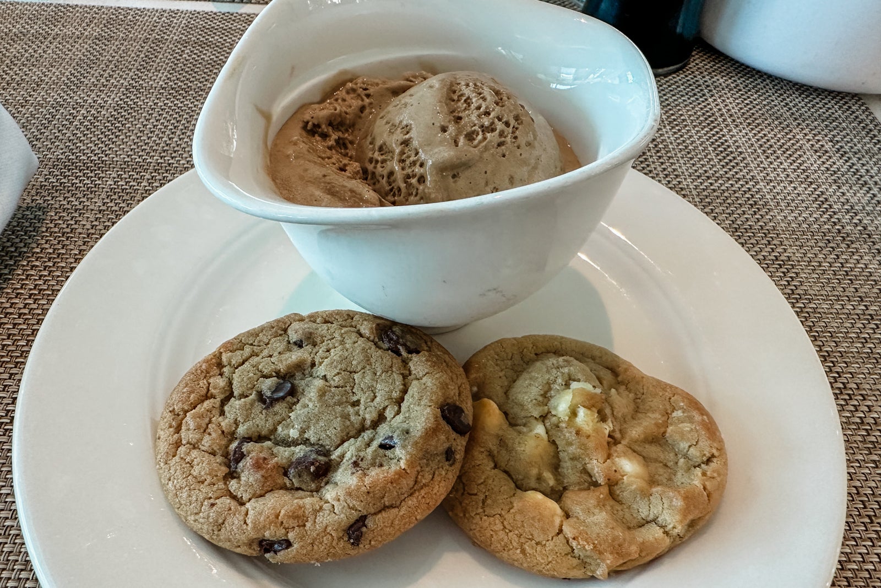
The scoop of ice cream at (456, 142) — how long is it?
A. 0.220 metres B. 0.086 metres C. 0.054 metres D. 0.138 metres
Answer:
C
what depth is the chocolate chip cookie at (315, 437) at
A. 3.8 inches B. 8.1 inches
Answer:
B
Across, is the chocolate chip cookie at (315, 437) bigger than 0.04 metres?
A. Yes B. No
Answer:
A
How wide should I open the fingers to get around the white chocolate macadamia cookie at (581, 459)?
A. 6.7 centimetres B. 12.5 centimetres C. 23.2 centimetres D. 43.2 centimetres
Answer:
A
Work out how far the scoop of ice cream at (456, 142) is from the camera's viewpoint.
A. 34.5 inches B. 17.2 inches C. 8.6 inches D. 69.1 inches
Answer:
C
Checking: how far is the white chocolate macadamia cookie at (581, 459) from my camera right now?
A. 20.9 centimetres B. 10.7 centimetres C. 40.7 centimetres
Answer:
A
